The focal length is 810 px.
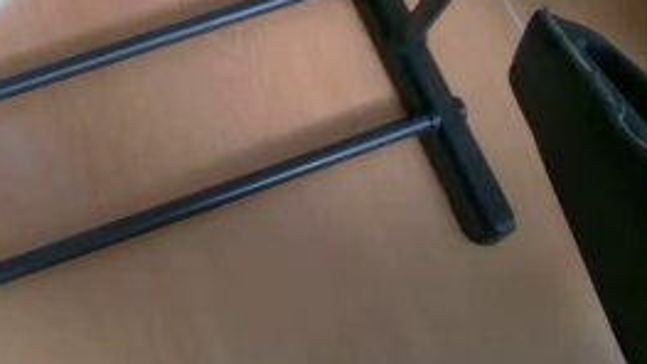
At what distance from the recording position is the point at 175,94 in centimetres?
78.8

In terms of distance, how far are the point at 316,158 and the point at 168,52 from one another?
0.183 m

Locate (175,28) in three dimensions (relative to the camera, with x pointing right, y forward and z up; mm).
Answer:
(-148, 792, 155)

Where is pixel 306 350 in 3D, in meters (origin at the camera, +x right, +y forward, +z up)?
(-0.019, 0.752, -0.148)

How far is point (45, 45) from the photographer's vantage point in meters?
0.777

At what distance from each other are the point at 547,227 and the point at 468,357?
149mm

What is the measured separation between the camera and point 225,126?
790 millimetres

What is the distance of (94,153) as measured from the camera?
0.756 m

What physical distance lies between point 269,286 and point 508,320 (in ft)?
0.719

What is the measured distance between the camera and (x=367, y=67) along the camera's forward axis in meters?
0.838

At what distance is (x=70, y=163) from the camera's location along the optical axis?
2.455 ft

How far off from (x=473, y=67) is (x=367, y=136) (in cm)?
14.5

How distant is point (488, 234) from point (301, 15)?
28.1 centimetres

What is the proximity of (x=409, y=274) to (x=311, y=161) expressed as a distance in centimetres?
13.7

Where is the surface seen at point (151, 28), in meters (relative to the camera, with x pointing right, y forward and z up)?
(-0.177, 0.805, 0.158)

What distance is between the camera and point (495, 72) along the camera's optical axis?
0.864 metres

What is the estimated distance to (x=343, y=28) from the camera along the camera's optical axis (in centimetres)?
84.3

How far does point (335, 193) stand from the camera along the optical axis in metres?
0.795
